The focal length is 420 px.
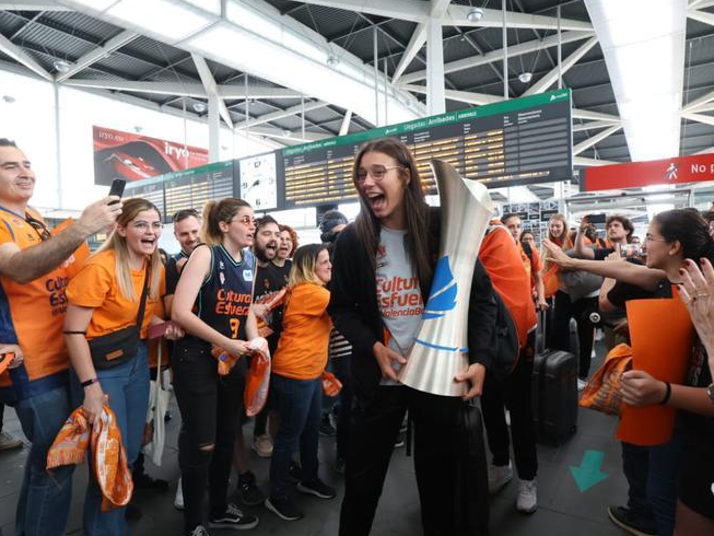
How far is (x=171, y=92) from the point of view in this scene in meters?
10.2

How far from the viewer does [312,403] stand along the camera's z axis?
8.27ft

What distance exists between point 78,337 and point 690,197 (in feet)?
22.1

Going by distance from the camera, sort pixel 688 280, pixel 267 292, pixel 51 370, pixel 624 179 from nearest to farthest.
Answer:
pixel 688 280 < pixel 51 370 < pixel 267 292 < pixel 624 179

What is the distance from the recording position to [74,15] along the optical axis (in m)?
8.13

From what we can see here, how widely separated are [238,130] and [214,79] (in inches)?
109

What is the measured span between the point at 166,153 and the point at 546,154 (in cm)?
1047

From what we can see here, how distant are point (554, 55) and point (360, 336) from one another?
9.65 meters

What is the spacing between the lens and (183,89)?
10.1 metres

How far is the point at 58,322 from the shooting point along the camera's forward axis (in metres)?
1.80

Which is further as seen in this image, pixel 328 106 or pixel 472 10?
pixel 328 106

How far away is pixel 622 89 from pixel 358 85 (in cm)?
462

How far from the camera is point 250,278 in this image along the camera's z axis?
2.25m

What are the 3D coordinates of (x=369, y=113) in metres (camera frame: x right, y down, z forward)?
(0.29, -3.25, 8.79)

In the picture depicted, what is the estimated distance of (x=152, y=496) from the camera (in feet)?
8.73

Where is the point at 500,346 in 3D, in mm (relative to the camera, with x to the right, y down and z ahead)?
(502, 271, 1421)

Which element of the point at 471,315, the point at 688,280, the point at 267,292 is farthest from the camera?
the point at 267,292

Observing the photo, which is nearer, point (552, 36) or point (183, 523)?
point (183, 523)

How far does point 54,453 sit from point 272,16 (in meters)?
6.50

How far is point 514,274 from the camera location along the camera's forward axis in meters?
1.97

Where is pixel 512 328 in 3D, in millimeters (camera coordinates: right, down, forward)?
(568, 220, 1481)

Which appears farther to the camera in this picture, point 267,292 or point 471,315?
point 267,292

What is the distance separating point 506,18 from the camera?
20.8 ft
